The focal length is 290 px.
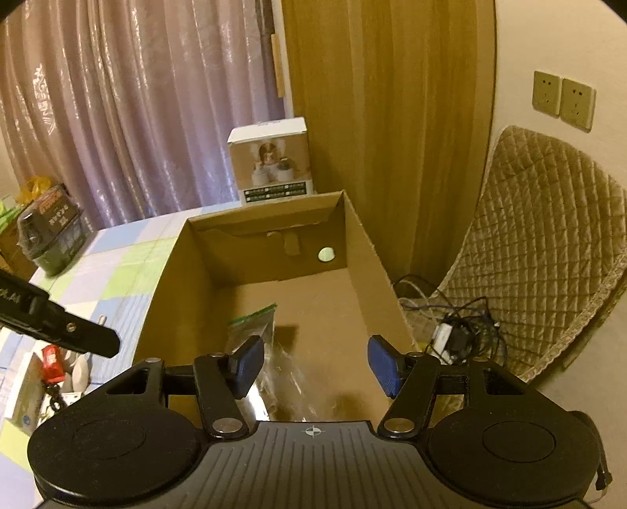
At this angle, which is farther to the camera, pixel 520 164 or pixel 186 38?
pixel 186 38

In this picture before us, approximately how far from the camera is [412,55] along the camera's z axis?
18.62 inches

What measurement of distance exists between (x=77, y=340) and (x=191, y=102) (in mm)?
1435

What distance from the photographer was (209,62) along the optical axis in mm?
1054

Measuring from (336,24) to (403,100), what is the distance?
0.729ft

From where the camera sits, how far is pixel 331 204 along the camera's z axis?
36.7 centimetres

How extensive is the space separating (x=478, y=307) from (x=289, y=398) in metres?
0.56

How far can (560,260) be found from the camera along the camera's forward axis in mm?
387

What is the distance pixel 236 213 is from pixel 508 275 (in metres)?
0.57

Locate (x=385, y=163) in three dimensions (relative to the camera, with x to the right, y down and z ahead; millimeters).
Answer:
(173, -252, 641)

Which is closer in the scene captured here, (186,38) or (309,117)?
(309,117)

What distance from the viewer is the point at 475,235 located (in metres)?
0.66

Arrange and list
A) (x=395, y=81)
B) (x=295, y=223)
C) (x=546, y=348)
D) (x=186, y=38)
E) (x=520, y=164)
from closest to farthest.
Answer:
1. (x=295, y=223)
2. (x=546, y=348)
3. (x=520, y=164)
4. (x=395, y=81)
5. (x=186, y=38)

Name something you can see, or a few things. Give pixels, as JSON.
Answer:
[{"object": "clear packet", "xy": [298, 384]}]

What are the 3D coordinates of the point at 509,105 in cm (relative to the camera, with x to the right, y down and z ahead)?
(46.8, -39.4, 49.4)

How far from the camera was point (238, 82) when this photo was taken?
1.13 metres

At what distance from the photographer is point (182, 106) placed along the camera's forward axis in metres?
1.18

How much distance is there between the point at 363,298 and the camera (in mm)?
357
